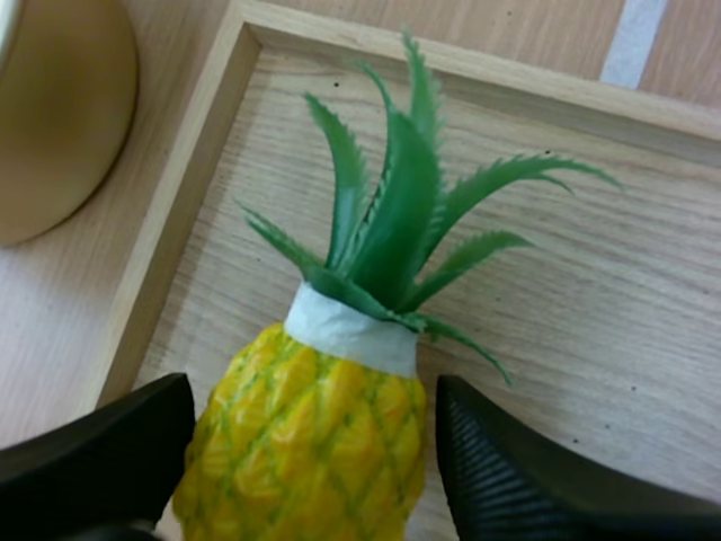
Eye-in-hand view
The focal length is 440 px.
Compute the depth of the spot at pixel [534, 88] in camera coordinates. Measure in cm. Format: JSON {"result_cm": 12.6}
depth of the spot at pixel [651, 70] relative to the spot at pixel [265, 335], how much more
Measure in cm. Format: JSON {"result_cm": 3.7}
Is the spot at pixel [463, 444] farther from the camera than the spot at pixel [70, 263], or is it the other way around? Format: JSON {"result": "spot at pixel [70, 263]"}
Does the spot at pixel [336, 307] appear closer to the camera than the spot at pixel [576, 58] in this picture? Format: JSON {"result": true}
Compute the norm of the vector from the spot at pixel [463, 444] to the spot at pixel [70, 263]. Measure in cm. Format: JSON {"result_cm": 17.5}
